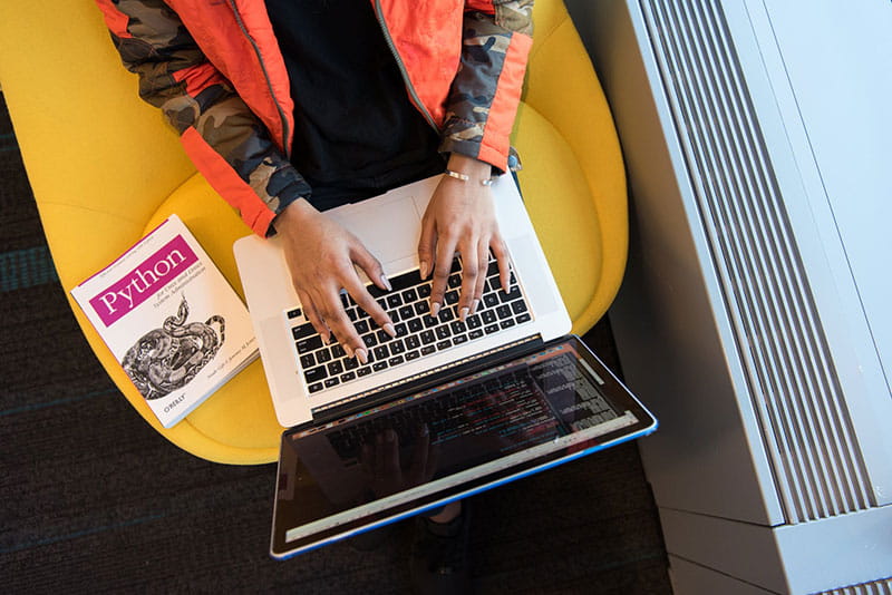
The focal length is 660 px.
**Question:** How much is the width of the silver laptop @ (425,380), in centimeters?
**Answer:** ~33.8 centimeters

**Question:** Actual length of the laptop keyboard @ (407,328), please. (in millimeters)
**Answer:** ~260 millimeters

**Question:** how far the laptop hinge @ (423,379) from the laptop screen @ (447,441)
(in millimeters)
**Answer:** ~96 millimeters

